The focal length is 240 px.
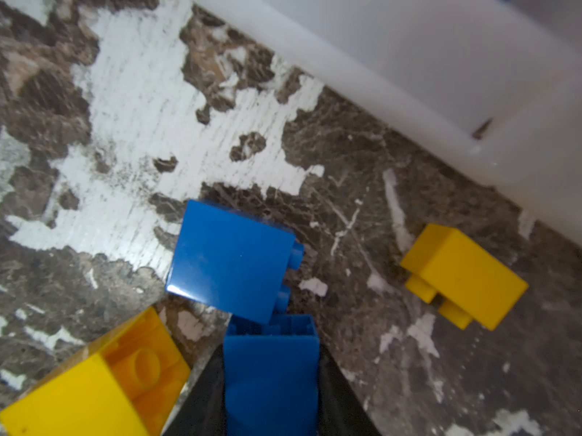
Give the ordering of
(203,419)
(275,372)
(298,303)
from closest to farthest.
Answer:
(203,419), (275,372), (298,303)

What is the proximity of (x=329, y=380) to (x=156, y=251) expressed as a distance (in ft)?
0.252

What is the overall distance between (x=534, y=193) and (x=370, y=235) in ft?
0.152

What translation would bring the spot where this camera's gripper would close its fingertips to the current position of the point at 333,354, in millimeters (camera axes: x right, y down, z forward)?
(27, 3, 11)

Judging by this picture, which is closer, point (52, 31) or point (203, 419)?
point (203, 419)

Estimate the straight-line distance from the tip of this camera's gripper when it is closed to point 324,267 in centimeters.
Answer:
3.9

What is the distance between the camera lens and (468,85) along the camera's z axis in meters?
0.059

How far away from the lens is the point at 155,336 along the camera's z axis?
0.302 ft

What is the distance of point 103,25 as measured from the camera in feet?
0.286

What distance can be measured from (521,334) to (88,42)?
20.2cm

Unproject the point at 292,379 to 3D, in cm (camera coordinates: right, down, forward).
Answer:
(0.0, 5.0, 8.1)

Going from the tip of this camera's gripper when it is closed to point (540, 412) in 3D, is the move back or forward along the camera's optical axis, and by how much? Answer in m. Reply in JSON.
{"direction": "forward", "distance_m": 0.018}

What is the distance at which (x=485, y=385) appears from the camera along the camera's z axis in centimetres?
10.9

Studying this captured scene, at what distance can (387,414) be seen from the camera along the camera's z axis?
10.8 centimetres

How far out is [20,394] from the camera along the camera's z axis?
0.098 metres

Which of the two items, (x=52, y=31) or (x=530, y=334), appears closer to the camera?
(x=52, y=31)

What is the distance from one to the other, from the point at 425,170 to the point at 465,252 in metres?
0.031

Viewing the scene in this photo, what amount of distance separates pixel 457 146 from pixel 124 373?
0.113 metres

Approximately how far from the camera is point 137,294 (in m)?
0.097

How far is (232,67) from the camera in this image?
0.092 m

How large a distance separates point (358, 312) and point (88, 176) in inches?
4.74

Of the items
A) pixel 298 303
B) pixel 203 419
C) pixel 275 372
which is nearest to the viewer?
pixel 203 419

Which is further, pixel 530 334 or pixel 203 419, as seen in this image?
pixel 530 334

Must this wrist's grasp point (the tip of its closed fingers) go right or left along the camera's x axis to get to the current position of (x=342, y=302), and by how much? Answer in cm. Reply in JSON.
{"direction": "right", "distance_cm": 3.0}

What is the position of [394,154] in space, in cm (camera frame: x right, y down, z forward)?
(3.9, -2.3, 9.8)

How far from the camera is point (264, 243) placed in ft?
0.271

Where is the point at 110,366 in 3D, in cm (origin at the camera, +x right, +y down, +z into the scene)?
(-5.4, 4.1, 6.9)
